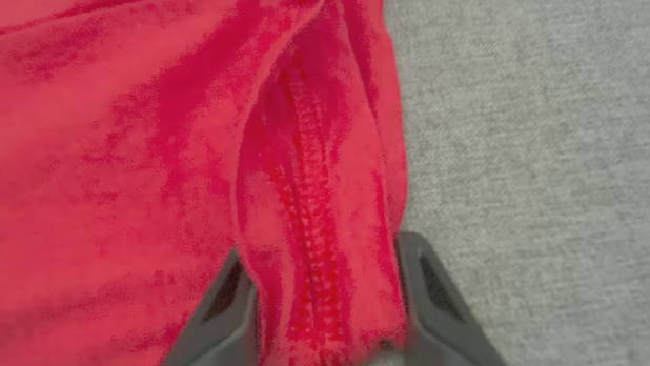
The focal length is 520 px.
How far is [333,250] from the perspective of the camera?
0.325ft

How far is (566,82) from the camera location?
0.124 meters

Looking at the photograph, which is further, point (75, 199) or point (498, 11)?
point (498, 11)

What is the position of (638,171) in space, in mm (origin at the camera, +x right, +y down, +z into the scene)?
(65, -2, 109)

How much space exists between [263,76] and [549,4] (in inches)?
3.21

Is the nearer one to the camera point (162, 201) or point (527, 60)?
point (162, 201)

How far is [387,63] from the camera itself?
0.413 feet

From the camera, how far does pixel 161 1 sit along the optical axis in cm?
13.0

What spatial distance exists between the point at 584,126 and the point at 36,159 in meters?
0.120

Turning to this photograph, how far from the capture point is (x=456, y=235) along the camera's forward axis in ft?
0.340

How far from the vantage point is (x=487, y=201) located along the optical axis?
0.108m

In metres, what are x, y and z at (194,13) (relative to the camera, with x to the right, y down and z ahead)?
(-0.032, -0.041, 0.127)

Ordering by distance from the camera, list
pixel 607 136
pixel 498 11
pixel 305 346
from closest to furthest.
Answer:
pixel 305 346, pixel 607 136, pixel 498 11

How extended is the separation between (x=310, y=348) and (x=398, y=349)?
0.016 m

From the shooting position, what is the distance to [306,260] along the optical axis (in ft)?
0.326

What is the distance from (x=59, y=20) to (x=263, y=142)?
0.065m

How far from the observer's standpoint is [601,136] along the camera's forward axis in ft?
0.377

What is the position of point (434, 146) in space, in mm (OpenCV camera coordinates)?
(24, -8, 116)

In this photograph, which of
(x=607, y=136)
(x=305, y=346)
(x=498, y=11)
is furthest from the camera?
(x=498, y=11)

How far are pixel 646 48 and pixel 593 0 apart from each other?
21 millimetres

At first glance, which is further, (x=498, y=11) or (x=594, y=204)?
(x=498, y=11)

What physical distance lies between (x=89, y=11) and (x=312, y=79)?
2.65 inches

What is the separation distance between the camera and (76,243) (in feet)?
0.339
